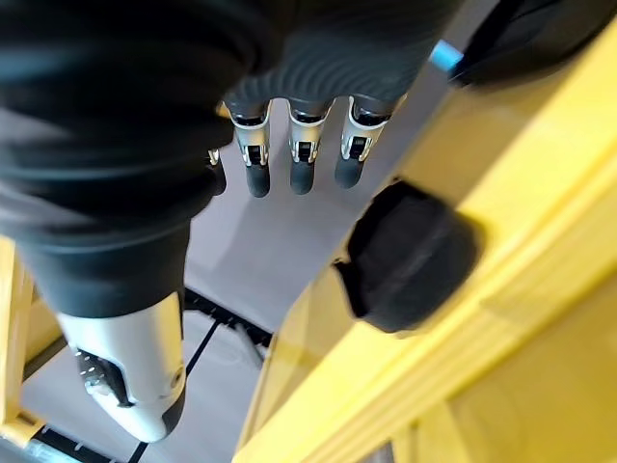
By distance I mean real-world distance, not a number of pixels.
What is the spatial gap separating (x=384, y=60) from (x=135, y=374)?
0.099m

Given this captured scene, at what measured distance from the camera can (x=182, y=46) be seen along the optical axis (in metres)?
0.047

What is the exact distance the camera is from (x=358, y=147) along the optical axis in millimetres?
160

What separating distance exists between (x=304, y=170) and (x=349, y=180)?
2.8cm

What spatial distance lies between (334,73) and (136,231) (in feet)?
0.216

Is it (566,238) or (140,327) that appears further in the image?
(566,238)

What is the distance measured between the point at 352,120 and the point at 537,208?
0.286 feet

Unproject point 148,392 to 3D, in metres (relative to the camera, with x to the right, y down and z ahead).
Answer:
(-0.037, 0.038, 0.079)

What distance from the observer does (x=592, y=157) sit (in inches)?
4.49

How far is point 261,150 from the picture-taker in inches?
6.72

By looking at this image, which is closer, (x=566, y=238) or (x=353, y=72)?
(x=353, y=72)

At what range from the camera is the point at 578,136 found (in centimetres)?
12.5

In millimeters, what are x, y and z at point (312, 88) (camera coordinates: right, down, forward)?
(6, -48, 92)

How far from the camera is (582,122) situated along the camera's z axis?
0.416 ft

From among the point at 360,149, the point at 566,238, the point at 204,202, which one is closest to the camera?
the point at 204,202

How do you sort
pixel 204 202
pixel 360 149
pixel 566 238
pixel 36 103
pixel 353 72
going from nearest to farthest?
pixel 36 103
pixel 204 202
pixel 353 72
pixel 566 238
pixel 360 149

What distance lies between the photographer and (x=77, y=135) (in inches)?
1.69

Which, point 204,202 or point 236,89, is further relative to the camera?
point 236,89

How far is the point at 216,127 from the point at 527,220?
0.134 meters

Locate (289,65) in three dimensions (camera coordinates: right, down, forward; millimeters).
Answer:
(-1, -47, 79)

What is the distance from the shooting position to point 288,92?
97mm

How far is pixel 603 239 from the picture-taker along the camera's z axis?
0.391 feet
